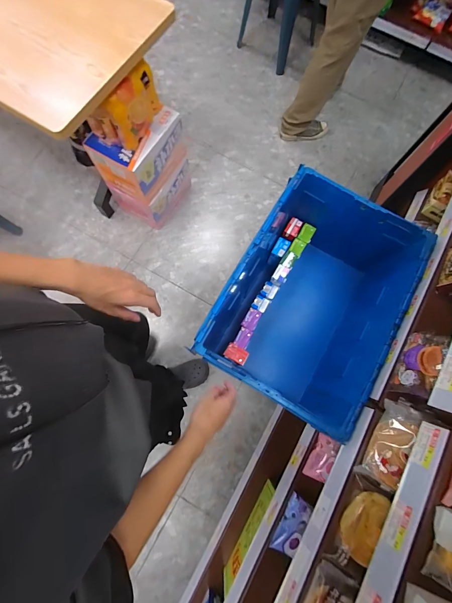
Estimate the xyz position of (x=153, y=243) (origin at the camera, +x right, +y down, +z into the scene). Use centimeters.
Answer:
(-38.7, -30.7, 156.9)

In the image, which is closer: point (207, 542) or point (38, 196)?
point (207, 542)

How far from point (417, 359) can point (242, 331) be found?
439mm

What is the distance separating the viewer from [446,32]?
1.810m

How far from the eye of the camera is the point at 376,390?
2.272 feet

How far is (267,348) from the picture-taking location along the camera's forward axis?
1016 millimetres

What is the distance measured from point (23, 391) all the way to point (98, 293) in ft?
0.805

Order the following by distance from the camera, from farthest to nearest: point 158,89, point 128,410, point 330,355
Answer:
point 158,89 > point 330,355 > point 128,410

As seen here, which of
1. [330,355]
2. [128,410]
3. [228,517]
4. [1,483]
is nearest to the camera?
[1,483]

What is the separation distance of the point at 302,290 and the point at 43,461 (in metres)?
0.897

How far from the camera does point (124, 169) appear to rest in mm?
1184

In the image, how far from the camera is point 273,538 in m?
0.819

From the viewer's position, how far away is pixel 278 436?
122.2cm

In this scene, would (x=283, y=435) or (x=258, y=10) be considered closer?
(x=283, y=435)

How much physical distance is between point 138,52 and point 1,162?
1291 mm

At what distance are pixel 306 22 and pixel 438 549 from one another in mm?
2906

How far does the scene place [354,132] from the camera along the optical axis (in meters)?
1.770

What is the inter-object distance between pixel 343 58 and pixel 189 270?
47.17 inches

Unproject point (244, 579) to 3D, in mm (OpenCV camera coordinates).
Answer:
(51, 775, 822)

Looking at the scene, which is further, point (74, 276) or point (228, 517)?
point (228, 517)

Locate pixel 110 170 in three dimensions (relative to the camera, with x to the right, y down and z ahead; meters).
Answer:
(-0.487, -0.553, 1.243)

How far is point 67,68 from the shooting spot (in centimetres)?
91.0

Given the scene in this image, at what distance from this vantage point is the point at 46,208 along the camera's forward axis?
5.472 feet
